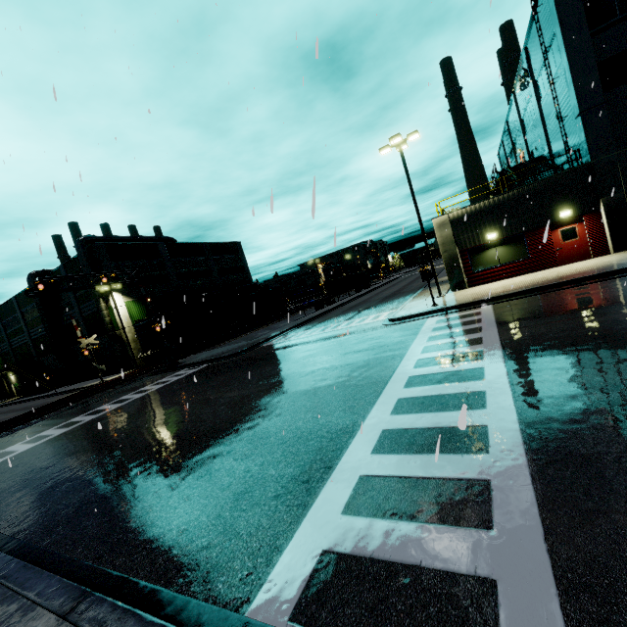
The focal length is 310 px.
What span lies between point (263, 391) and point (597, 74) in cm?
2189

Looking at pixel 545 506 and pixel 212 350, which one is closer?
pixel 545 506

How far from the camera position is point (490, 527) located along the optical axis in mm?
3455

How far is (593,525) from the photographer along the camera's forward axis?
3137mm

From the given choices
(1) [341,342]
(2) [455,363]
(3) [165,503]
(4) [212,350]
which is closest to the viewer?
(3) [165,503]

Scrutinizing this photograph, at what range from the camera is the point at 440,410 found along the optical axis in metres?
6.30

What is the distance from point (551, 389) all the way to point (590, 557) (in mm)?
3639

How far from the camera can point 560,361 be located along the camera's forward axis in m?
6.82

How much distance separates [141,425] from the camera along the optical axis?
12102mm

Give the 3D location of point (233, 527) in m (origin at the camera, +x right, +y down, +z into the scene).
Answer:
(-1.20, 3.23, 4.73)

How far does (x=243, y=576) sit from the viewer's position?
380 centimetres

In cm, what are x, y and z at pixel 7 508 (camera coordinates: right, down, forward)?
(-784, 501, 803)

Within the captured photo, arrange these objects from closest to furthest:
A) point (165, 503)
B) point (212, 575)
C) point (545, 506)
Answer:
point (545, 506)
point (212, 575)
point (165, 503)

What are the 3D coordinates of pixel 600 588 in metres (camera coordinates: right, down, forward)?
(2.39, 2.29, 2.61)

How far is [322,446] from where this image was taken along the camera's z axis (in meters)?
6.33

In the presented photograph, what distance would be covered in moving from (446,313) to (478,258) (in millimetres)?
6616

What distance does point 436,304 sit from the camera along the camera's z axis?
55.3 feet

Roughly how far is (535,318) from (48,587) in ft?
42.7

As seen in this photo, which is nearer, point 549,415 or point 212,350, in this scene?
point 549,415

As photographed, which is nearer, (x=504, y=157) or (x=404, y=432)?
(x=404, y=432)

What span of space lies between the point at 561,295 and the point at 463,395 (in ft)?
29.7

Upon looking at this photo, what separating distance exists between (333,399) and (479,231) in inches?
631

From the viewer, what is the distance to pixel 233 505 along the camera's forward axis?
5285 mm
